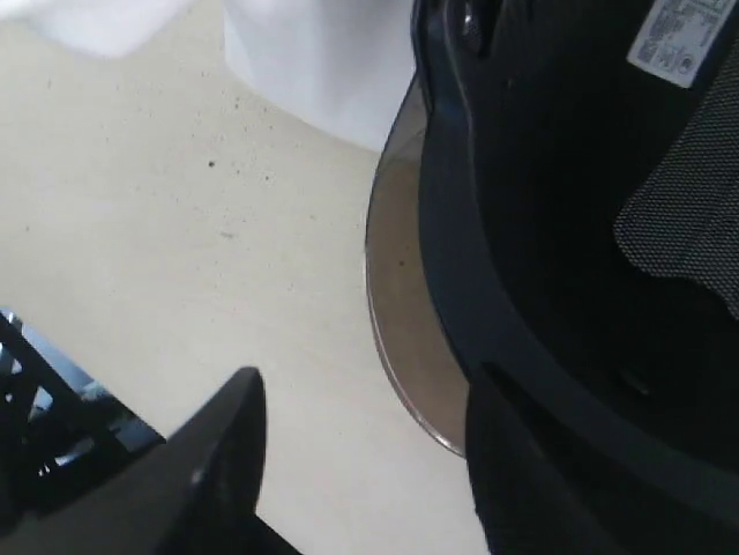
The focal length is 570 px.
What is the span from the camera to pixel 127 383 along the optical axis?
14.05 inches

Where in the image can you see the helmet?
(577, 208)

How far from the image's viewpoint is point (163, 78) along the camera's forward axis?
410 millimetres

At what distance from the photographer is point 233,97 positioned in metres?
0.383

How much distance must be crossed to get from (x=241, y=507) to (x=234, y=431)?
0.015m

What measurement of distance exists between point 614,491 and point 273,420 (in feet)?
0.871

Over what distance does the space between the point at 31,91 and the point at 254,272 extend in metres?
0.269

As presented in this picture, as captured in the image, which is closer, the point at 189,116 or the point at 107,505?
the point at 107,505

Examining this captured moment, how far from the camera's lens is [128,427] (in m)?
0.375

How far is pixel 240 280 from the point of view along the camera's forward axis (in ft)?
1.132

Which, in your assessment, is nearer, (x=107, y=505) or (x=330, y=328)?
(x=107, y=505)

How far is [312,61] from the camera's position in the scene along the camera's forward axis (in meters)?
0.282

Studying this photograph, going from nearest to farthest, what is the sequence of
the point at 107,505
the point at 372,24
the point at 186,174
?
the point at 107,505
the point at 372,24
the point at 186,174

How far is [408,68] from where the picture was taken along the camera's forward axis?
0.272m

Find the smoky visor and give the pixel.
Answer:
[404,312]

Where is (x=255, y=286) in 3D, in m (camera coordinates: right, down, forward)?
(-0.067, 0.023, 0.341)

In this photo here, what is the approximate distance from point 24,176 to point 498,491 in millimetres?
453

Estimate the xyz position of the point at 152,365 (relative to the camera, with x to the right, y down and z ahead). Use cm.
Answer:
(-13.2, 7.2, 35.3)

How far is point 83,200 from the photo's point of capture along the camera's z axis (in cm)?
40.9
